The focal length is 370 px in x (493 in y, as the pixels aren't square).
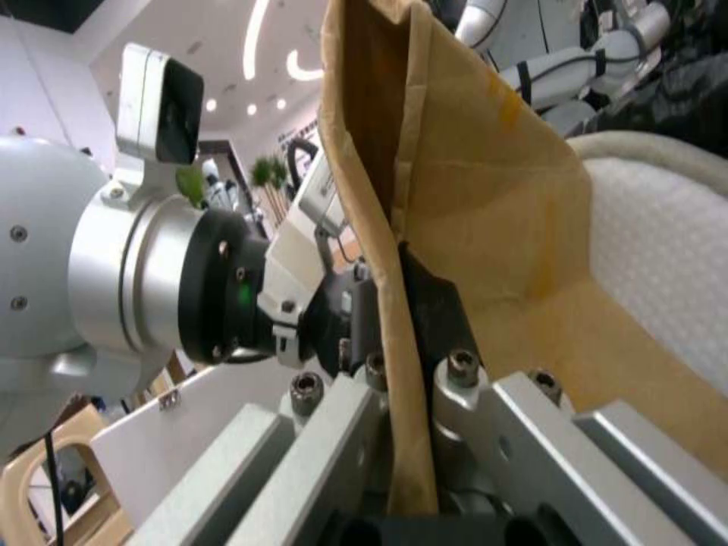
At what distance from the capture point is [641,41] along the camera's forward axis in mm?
748

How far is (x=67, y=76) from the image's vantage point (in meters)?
3.973

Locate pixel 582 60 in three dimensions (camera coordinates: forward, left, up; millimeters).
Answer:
(752, -445, 328)

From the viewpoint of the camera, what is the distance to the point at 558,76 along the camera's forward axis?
2.487ft

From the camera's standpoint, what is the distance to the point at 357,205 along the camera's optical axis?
114 mm

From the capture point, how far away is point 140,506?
64.5 centimetres

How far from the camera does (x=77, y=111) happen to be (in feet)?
12.977

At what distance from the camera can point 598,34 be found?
2.639 ft

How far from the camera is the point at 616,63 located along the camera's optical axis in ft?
2.467

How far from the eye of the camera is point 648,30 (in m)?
0.747
